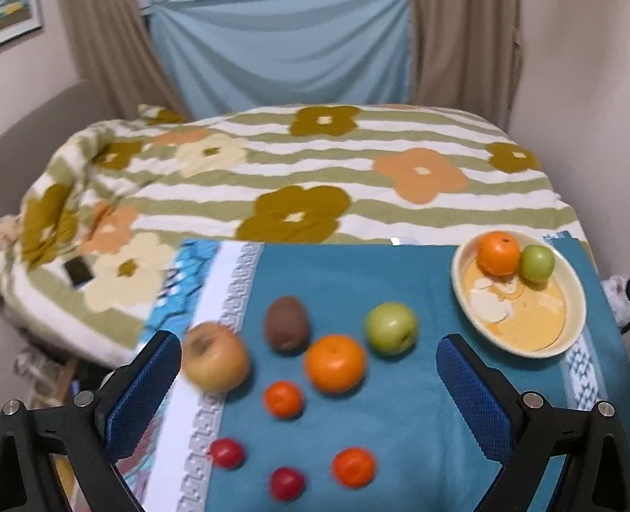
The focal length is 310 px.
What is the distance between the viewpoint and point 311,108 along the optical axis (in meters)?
1.165

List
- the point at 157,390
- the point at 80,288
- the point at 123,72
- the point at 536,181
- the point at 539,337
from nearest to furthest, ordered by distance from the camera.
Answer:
the point at 157,390
the point at 539,337
the point at 80,288
the point at 536,181
the point at 123,72

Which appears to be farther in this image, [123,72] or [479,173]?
[123,72]

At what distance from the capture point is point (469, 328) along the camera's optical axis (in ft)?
1.042

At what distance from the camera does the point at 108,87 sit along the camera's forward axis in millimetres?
1191

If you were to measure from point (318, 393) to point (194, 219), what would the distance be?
66.0cm

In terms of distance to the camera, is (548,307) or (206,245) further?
(206,245)

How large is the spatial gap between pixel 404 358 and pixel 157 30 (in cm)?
174.8

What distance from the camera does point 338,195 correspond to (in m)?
0.790

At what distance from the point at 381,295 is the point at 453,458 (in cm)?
20.9

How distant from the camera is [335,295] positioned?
1.213ft

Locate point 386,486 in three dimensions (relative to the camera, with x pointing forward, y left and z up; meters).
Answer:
(0.215, -0.065, -0.211)

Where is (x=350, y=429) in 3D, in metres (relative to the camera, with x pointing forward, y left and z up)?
(0.259, -0.034, -0.167)

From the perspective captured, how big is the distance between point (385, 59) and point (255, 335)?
148.3cm

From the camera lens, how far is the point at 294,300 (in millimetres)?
333

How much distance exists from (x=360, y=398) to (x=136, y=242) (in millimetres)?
738

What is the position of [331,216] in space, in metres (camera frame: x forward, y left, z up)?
(0.742, -0.041, 0.096)

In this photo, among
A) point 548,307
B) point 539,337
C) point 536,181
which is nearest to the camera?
point 539,337

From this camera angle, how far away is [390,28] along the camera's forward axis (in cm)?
114.3

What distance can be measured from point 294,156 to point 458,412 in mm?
880

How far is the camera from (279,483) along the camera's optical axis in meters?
0.206

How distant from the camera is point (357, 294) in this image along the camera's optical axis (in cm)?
36.9

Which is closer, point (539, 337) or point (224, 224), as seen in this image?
point (539, 337)
